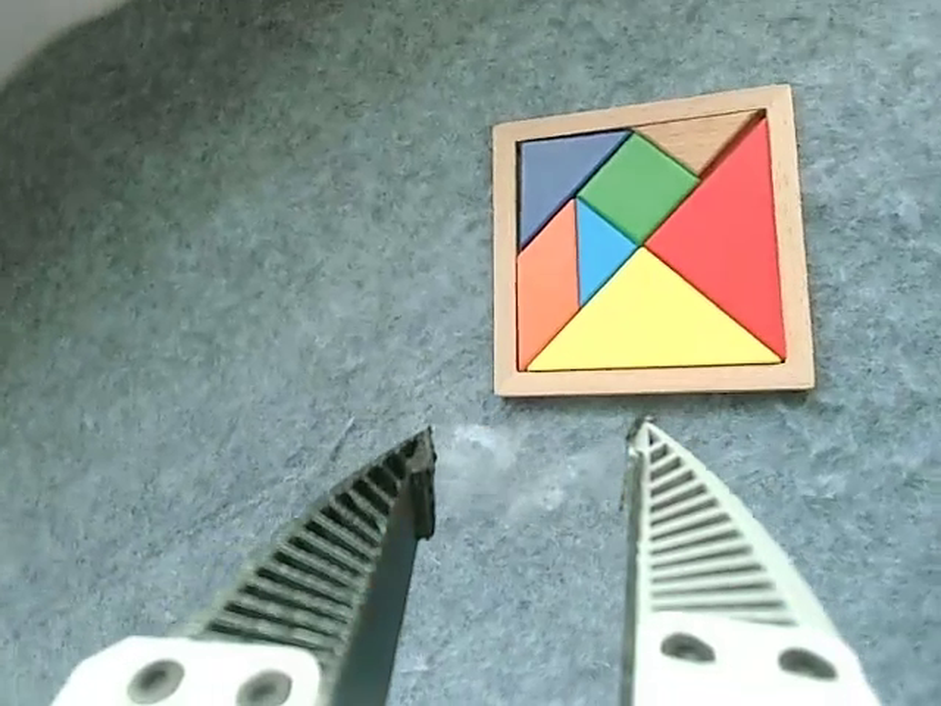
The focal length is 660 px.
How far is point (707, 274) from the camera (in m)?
0.26
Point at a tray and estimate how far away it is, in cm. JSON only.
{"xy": [655, 380], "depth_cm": 25.6}
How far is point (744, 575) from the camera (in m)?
0.09
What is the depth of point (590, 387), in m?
0.26
